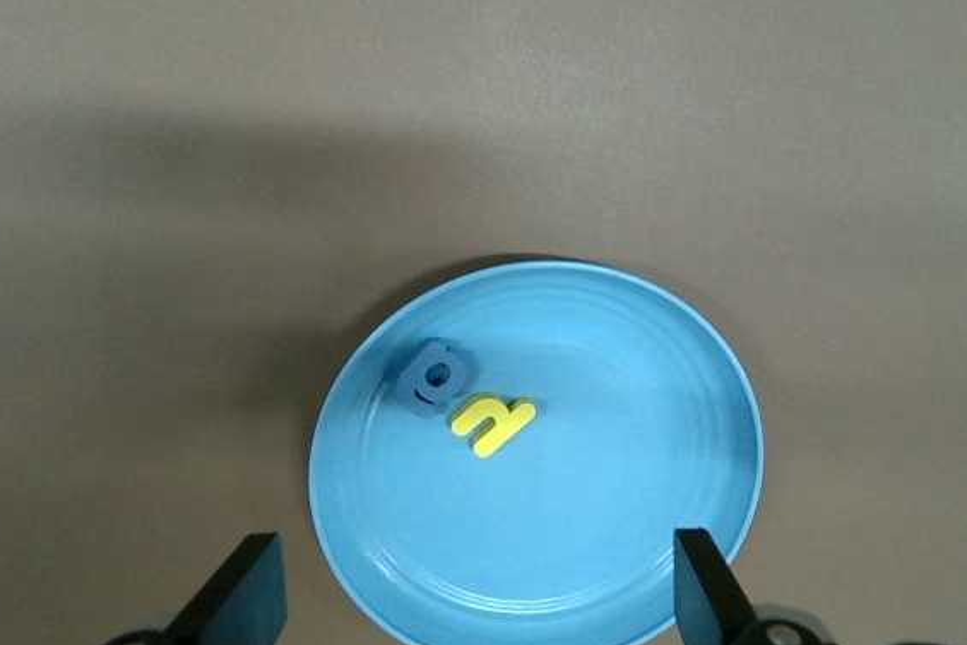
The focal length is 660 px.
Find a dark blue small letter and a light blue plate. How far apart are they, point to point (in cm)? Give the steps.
Dark blue small letter: at (432, 375), depth ≈ 28.5 cm
Light blue plate: at (658, 452), depth ≈ 30.9 cm
Offset in the image plane ≈ 10.9 cm
Depth offset = 30.9 − 28.5 = 2.4 cm
Straight-line distance = √(offset in the image plane² + depth offset²) = √(10.9² + 2.4²) = 11.2 cm
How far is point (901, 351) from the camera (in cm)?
31.5
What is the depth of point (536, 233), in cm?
28.3
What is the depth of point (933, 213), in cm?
30.0
